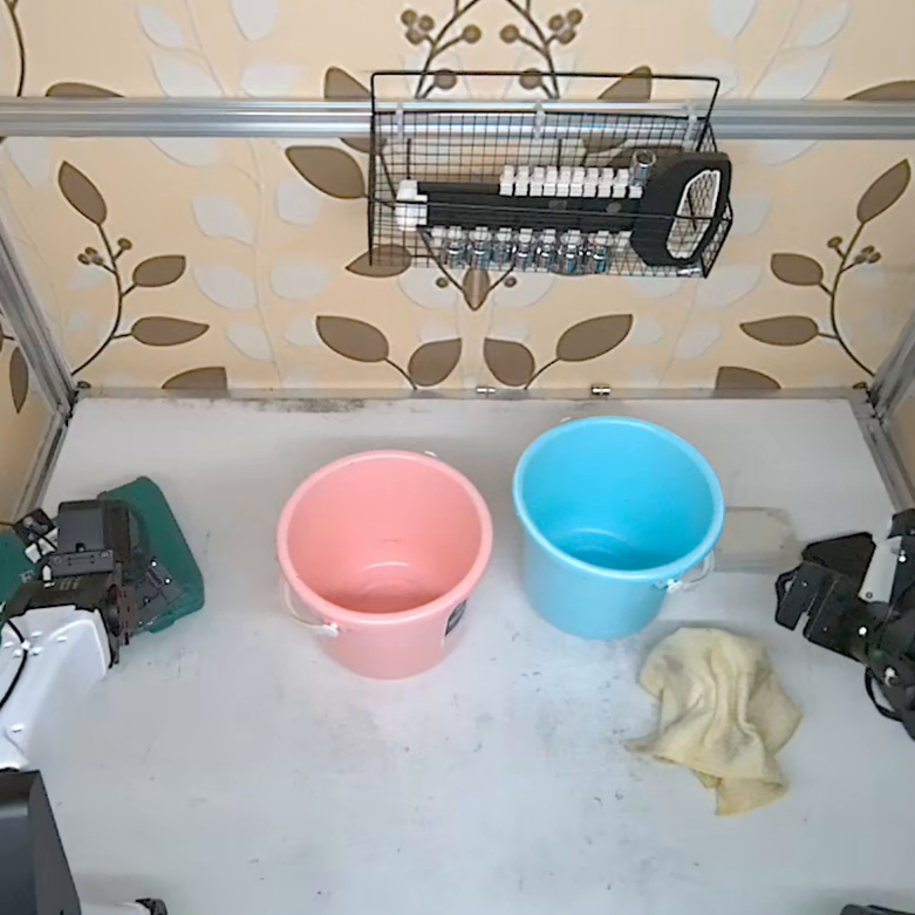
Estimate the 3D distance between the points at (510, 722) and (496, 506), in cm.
23.9
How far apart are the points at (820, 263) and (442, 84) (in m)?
0.536
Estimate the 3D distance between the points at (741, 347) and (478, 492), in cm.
53.2
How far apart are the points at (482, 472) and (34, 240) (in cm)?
64.1
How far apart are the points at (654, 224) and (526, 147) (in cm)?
17.9
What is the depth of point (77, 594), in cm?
62.8
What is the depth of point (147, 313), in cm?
115.5
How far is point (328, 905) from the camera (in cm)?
81.1
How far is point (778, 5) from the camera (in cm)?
86.1
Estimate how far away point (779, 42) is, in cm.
88.8
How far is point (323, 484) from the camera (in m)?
0.900
